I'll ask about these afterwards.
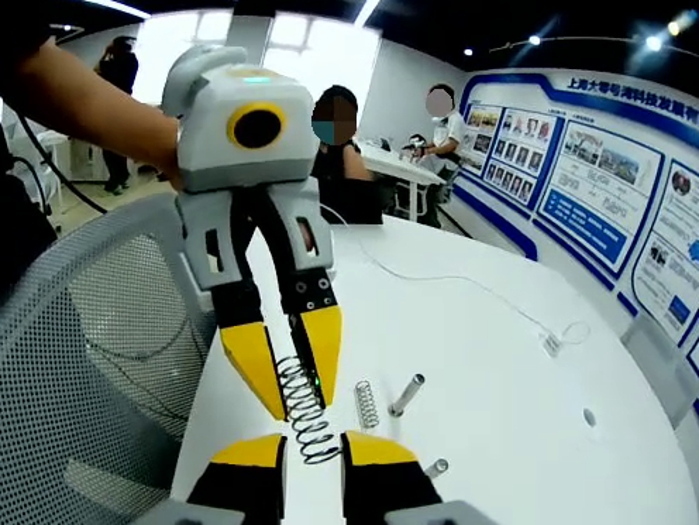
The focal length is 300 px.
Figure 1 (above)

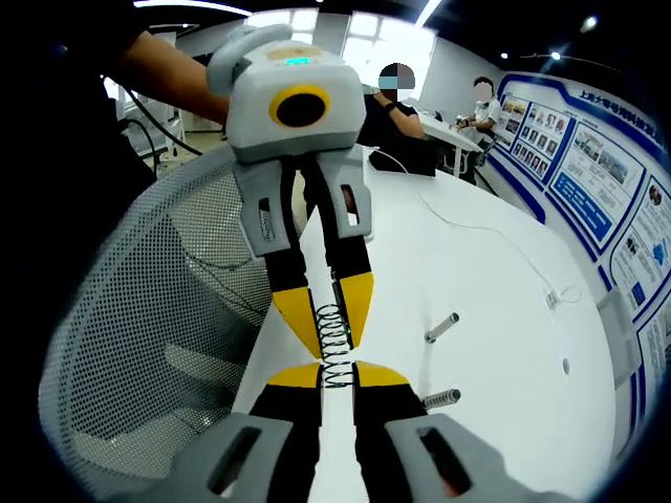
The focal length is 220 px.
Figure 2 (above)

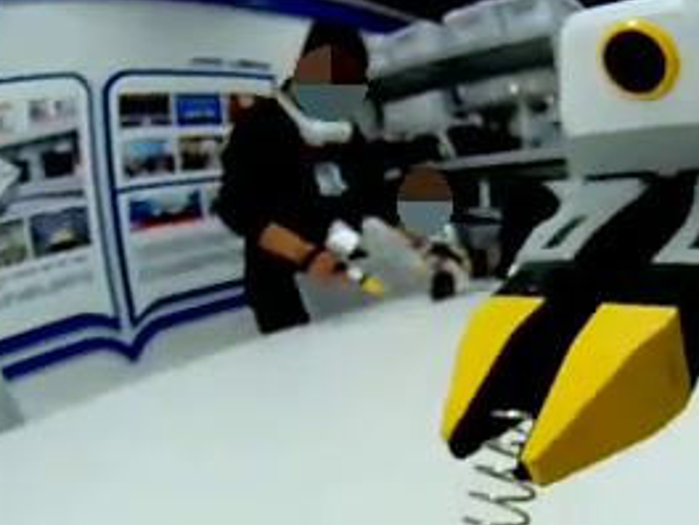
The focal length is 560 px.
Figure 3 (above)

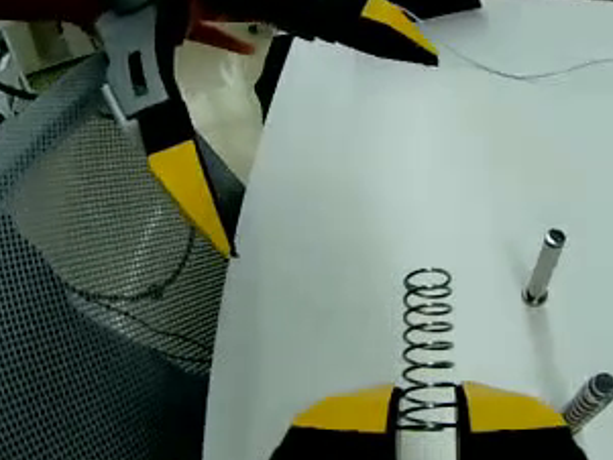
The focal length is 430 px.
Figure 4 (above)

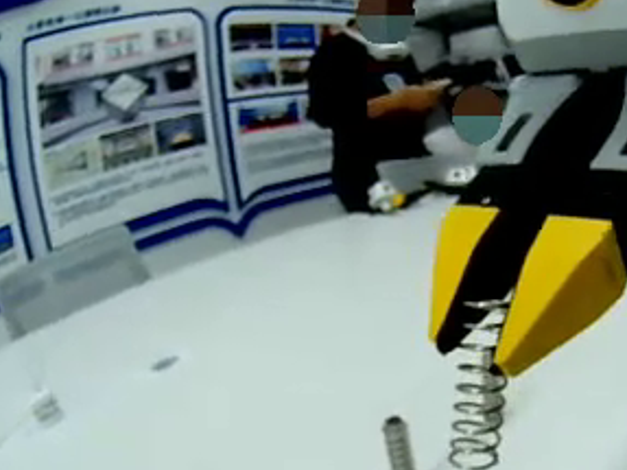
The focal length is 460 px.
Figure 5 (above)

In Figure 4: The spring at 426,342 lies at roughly 23 cm from the camera.
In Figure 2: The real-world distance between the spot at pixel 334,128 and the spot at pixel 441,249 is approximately 34 cm.
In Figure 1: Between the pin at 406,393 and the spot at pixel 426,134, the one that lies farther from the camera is the spot at pixel 426,134.
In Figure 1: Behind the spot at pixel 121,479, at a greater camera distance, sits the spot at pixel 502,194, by 300 cm.
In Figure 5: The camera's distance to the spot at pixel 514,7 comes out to 16 cm.
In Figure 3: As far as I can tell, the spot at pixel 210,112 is 260 cm from the camera.
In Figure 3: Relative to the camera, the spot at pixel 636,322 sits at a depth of 11 cm.
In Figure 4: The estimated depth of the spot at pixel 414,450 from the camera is 20 cm.
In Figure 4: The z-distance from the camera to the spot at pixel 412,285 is 26 cm.
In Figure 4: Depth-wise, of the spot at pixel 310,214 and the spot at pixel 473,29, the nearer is the spot at pixel 310,214.
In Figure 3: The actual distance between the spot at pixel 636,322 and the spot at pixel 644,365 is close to 1 cm.
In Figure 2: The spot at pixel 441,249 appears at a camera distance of 38 cm.
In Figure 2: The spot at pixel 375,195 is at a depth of 47 cm.
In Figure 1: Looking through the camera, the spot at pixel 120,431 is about 16 cm away.
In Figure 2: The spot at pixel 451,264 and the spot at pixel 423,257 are 6 cm apart.
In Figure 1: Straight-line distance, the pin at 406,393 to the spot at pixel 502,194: 351 cm.
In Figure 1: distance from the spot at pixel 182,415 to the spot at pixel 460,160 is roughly 294 cm
